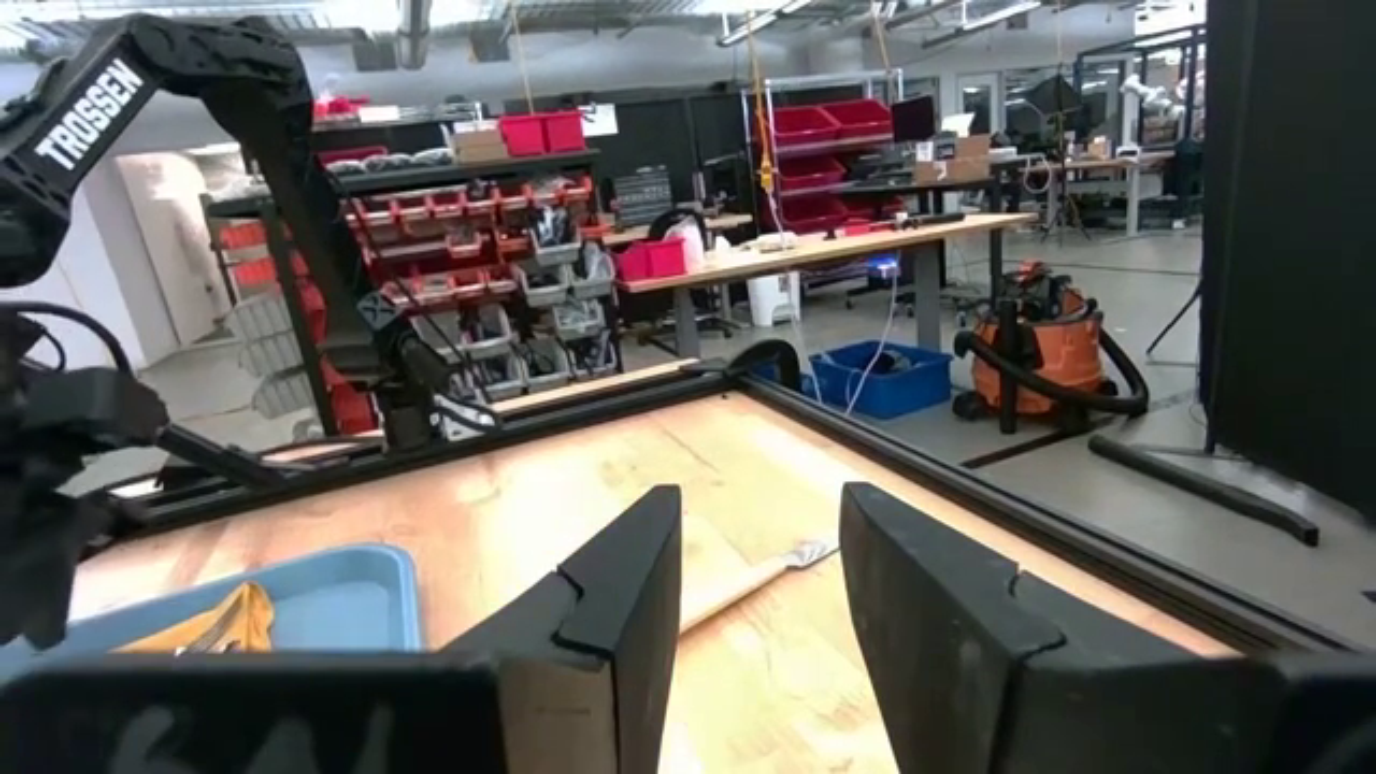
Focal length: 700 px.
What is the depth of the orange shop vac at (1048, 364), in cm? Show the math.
Physical size ≈ 56.3 cm
Endpoints: (1043, 264), (1052, 421)
Size in the image = sqrt((1052 - 1043)^2 + (421 - 264)^2) = 157 px
Distance from the camera = focal length * physical size / size in the image = 700 * 56.3 / 157 = 251.0 cm
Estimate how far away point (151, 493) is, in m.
0.67
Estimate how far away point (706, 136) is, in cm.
429.0
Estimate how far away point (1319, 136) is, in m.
1.56
